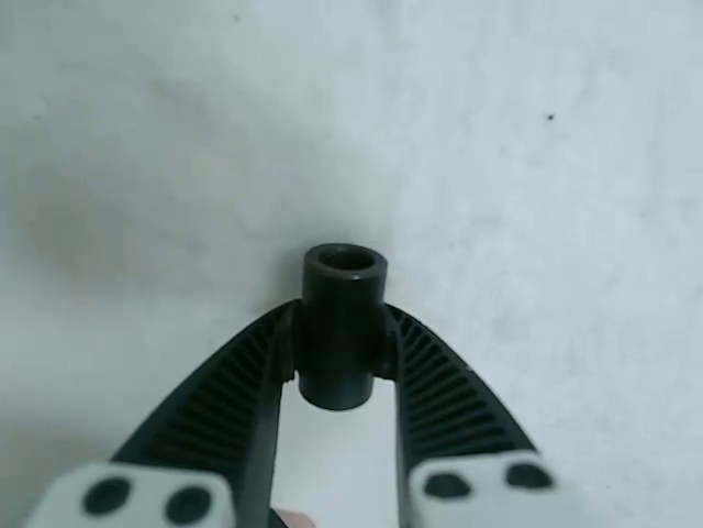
Query: distance camera the held sleeve at (x=343, y=281)
Give it in mm.
Result: 114 millimeters.
Query: How far does the spot at (x=330, y=35) lie from the point of view of this shot, in mm?
Result: 109 millimeters.
Query: How far does the spot at (x=558, y=380) lie from the point of view of this shot, in mm?
Result: 148 millimeters.
Query: The spot at (x=417, y=275) or the spot at (x=111, y=28): which one is nearer the camera?
Result: The spot at (x=111, y=28).
Query: What's the 3D distance the spot at (x=417, y=275) to the held sleeve at (x=343, y=281), in mm?
Result: 28 millimeters.
Query: Less than 60 millimeters between the lens and the spot at (x=57, y=339)?
Result: No.
Query: what depth is the spot at (x=157, y=127) at
Give it in mm.
Result: 116 millimeters.
Query: Looking at this photo, what's the depth of the spot at (x=332, y=73), in mm?
Result: 112 millimeters.
